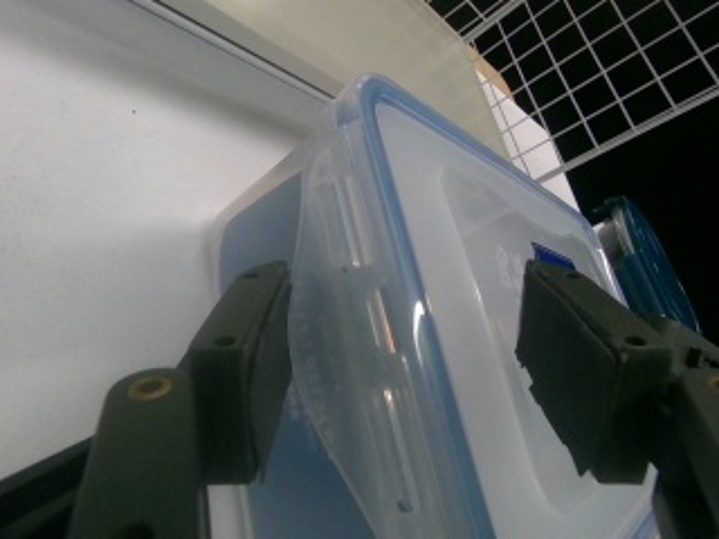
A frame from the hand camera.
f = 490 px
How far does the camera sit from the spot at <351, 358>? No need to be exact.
78 mm

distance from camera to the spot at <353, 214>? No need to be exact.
81 mm

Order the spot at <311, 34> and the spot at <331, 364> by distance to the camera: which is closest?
The spot at <331, 364>

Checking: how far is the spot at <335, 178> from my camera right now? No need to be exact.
84 mm

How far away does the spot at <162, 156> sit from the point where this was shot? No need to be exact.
147 mm

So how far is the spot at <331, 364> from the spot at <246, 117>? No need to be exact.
130 mm

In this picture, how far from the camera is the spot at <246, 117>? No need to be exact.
183 mm

